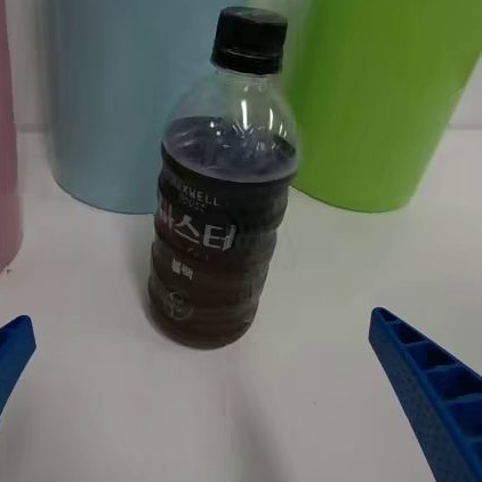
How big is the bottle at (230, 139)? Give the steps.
True span ≈ 18.2 cm
Edge pixels: (210, 347), (244, 7)
Span in the image = √((244 - 210)² + (347 - 7)²) = 342 px
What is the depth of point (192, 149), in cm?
20.2
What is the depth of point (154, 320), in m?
0.277
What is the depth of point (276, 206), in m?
0.219
